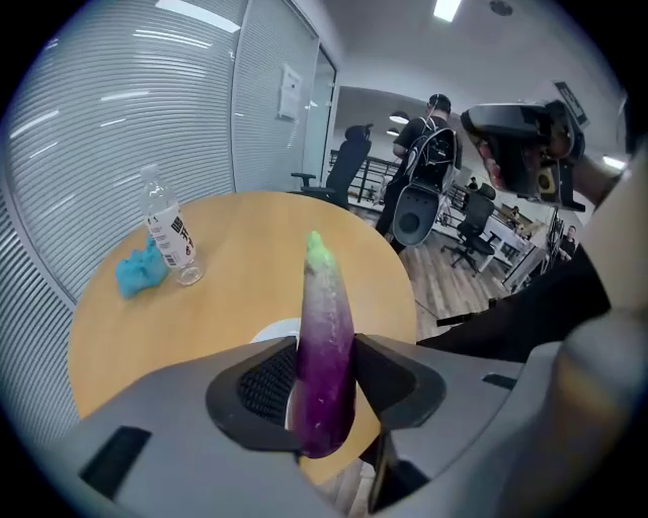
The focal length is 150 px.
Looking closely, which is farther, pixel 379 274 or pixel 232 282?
pixel 379 274

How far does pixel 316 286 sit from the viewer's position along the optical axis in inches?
4.16

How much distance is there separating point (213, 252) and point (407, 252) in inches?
71.08

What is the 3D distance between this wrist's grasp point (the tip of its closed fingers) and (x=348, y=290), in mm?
199

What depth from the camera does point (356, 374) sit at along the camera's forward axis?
0.288 ft

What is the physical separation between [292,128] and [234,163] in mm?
815

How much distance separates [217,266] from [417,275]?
1569 millimetres

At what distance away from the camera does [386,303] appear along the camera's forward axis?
28.8cm

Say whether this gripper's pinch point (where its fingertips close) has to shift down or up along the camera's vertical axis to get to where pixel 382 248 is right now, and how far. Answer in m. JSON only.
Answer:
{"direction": "up", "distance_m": 0.092}

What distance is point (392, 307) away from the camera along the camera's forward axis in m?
0.281

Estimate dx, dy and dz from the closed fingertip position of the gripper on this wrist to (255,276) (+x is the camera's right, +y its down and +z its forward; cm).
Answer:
(-15.0, -2.1, 19.6)

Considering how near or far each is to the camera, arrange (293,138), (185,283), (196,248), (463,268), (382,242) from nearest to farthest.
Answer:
(185,283) < (196,248) < (382,242) < (293,138) < (463,268)

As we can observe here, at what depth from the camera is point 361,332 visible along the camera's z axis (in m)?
0.237

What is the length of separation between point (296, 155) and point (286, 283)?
1707mm

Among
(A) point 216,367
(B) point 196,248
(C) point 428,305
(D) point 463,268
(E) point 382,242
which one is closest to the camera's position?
(A) point 216,367

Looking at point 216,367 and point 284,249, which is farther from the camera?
point 284,249

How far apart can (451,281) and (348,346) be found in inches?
72.13

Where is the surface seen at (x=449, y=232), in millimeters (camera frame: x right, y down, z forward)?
(2165, -506, 2196)

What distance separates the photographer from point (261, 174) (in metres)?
1.115

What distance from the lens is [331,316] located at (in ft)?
0.322

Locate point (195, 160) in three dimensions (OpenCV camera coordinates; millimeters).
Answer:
(-675, -537, 584)

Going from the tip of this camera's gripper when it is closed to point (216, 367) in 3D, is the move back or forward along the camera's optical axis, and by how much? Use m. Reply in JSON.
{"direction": "back", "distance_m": 0.056}

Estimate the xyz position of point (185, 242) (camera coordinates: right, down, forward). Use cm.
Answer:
(-24.9, -3.5, 22.2)

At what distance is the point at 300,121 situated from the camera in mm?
1276

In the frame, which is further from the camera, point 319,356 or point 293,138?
point 293,138

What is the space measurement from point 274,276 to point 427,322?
1191 mm

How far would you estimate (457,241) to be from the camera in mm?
2060
